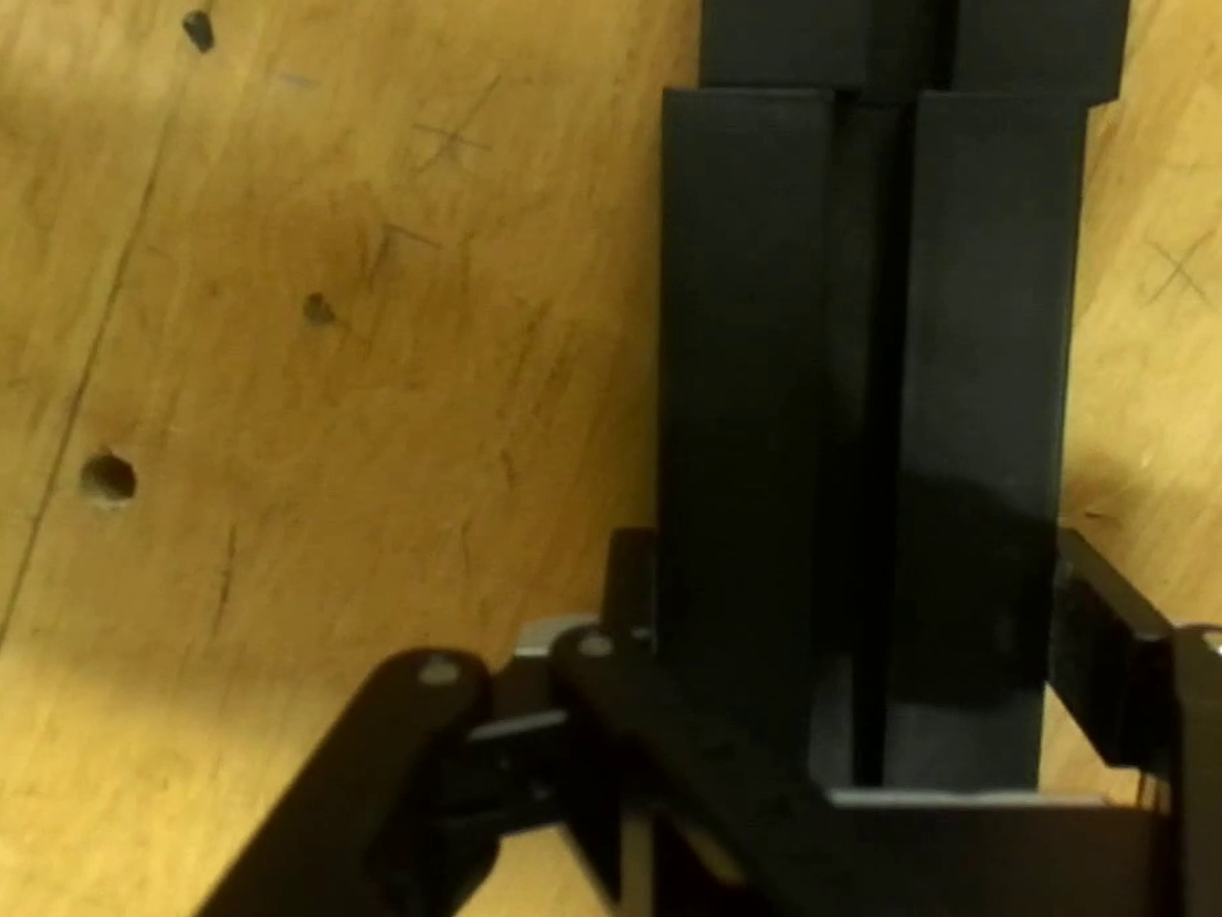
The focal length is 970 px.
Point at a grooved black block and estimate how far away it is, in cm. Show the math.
Location: (1000, 144)
Opposite edges: (900, 438), (1061, 446)
Span in the image = √((1061 − 900)² + (446 − 438)²) = 161 px
Actual span ≈ 2.5 cm
Depth = focal length × actual span / span in the image = 970 × 2.5 / 161 = 15.1 cm
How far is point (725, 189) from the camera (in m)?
0.14
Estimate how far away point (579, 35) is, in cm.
15.8
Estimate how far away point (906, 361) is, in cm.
14.8
